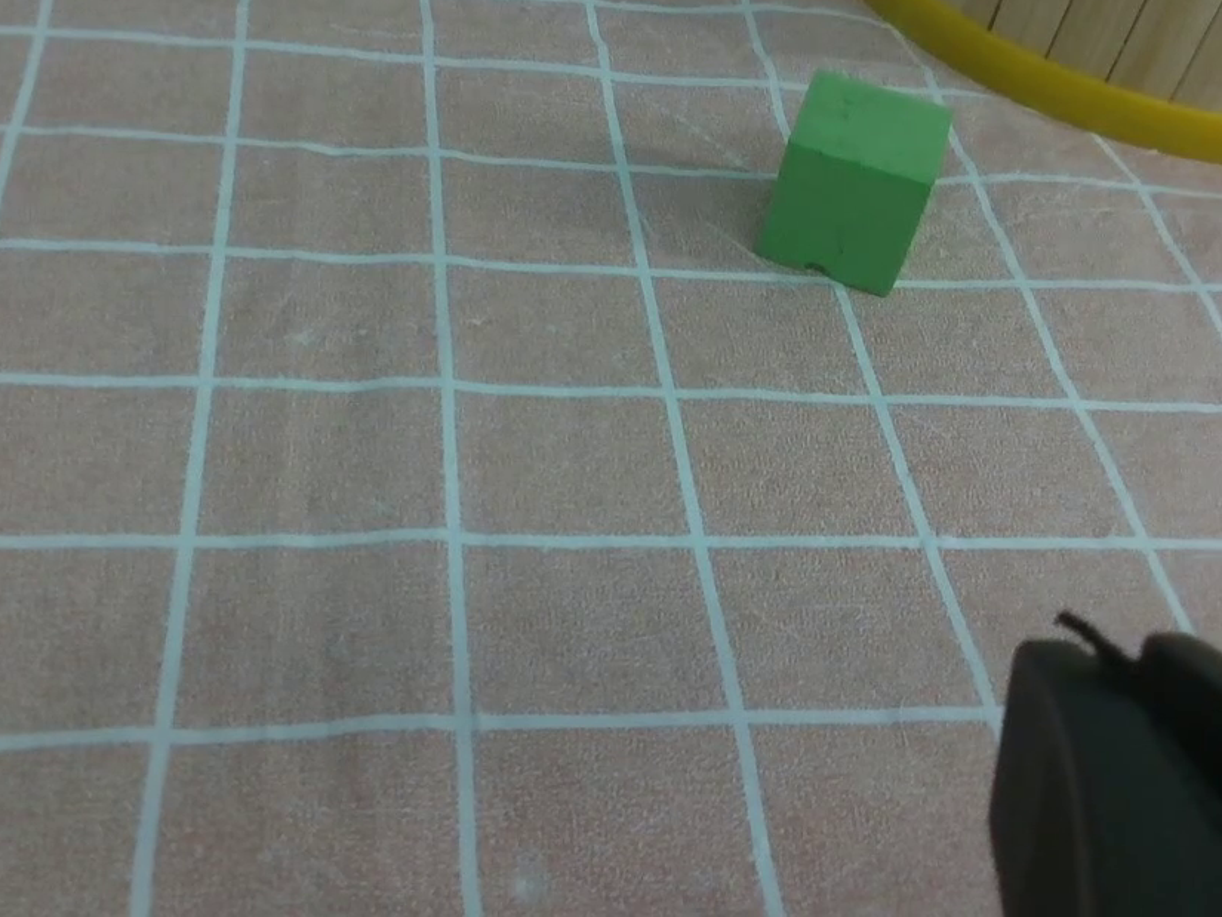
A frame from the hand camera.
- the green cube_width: 1.3 inches.
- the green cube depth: 11.9 inches.
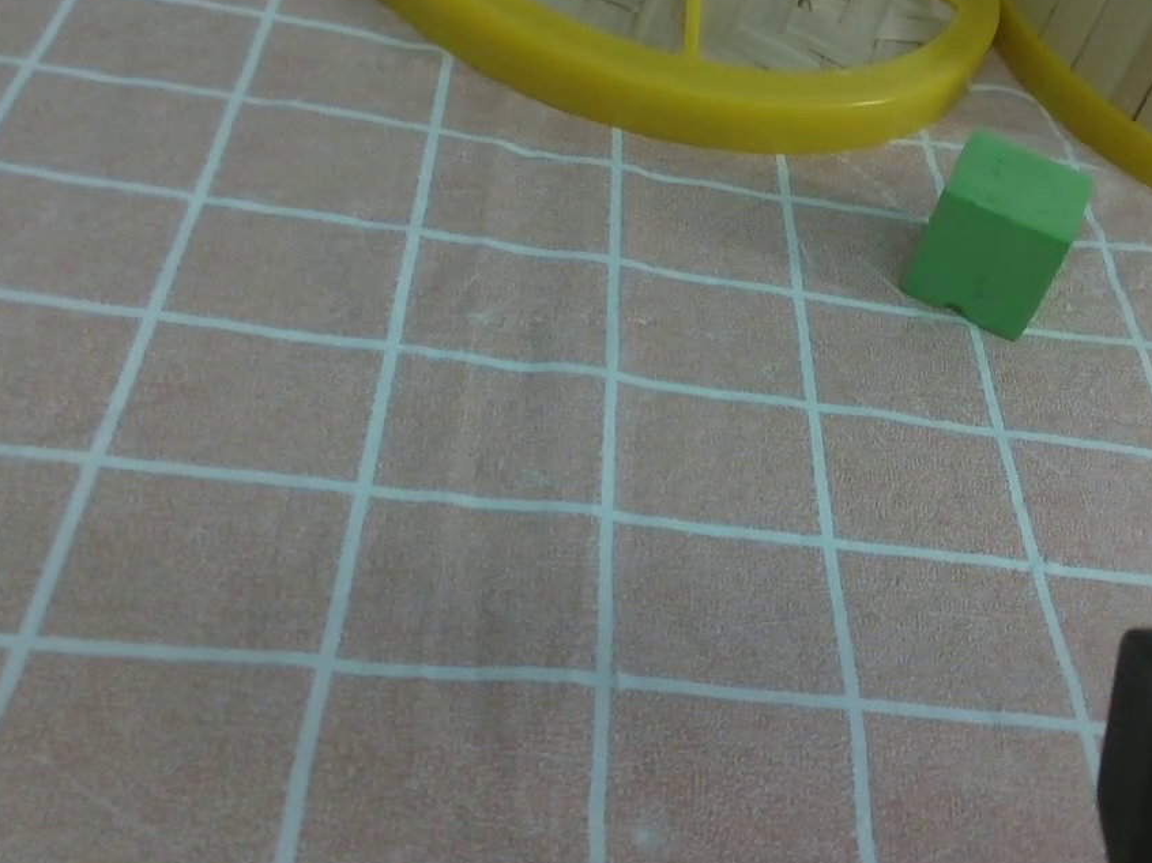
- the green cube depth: 12.0 inches.
